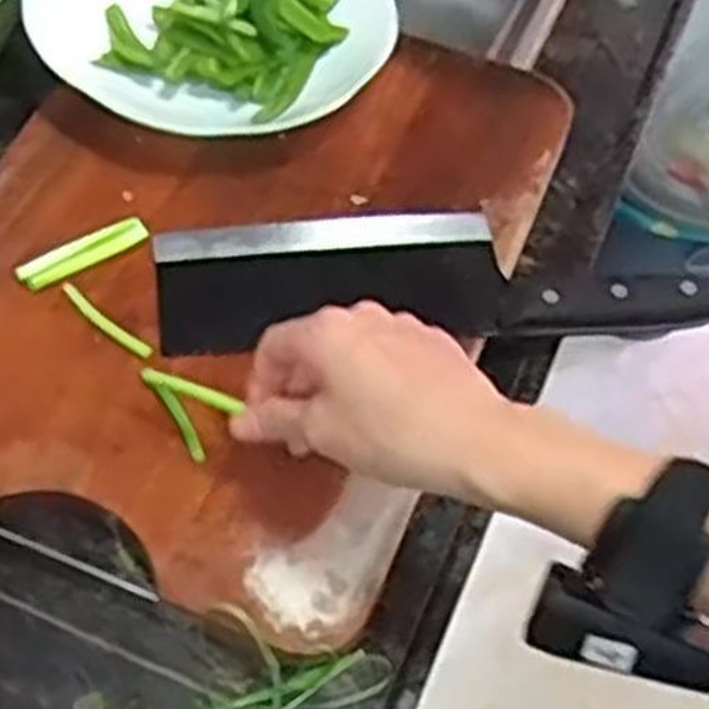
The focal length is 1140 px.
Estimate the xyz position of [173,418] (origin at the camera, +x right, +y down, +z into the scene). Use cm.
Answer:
(-8.7, 3.1, 54.5)

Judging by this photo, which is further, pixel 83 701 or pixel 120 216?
pixel 120 216

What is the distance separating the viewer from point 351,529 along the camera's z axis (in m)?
0.521

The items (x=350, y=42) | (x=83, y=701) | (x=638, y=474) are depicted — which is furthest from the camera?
(x=350, y=42)

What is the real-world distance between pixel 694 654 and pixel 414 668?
0.146 m

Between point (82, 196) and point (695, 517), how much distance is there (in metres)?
0.380

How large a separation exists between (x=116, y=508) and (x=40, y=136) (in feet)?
0.777

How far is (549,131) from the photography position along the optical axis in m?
0.684

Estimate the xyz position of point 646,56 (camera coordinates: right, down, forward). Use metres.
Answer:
(0.190, -0.193, 0.777)

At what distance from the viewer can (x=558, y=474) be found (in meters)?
0.391

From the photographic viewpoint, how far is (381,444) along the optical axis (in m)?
0.423

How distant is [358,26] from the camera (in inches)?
26.86

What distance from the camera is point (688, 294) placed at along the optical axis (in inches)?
24.11

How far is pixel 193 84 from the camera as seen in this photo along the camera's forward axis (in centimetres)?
65.8

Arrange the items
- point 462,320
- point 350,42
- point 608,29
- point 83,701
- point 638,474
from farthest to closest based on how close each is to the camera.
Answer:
point 608,29 → point 350,42 → point 462,320 → point 83,701 → point 638,474

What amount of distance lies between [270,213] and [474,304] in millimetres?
124

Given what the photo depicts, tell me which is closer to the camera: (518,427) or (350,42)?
(518,427)

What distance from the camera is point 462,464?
0.404 metres

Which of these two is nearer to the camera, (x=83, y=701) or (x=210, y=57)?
(x=83, y=701)

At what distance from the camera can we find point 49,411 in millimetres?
543

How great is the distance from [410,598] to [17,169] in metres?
0.316

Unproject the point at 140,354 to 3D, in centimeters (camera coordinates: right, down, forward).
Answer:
(-10.7, 0.0, 56.3)

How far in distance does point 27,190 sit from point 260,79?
0.494ft
